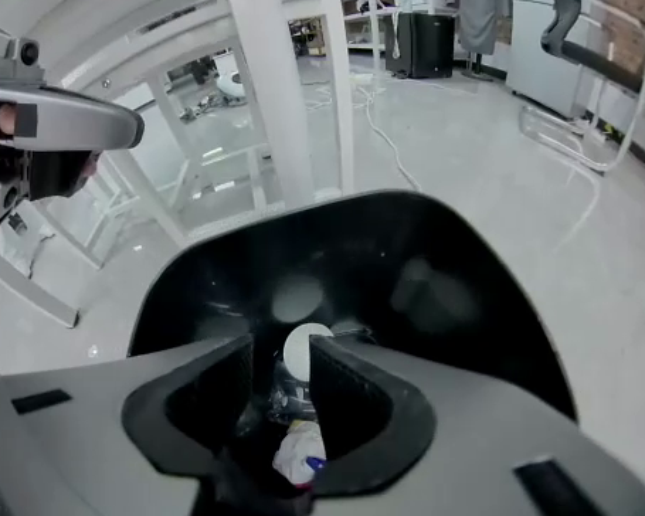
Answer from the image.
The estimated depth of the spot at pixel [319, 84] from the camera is 137.9 cm.
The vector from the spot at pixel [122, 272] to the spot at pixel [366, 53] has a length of 400.2 cm.
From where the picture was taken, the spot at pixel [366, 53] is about 247.3 cm away.
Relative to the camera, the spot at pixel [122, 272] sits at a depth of 45.3 cm.
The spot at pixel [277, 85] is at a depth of 16.6 cm.
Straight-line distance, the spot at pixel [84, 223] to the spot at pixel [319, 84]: 185.4 cm.
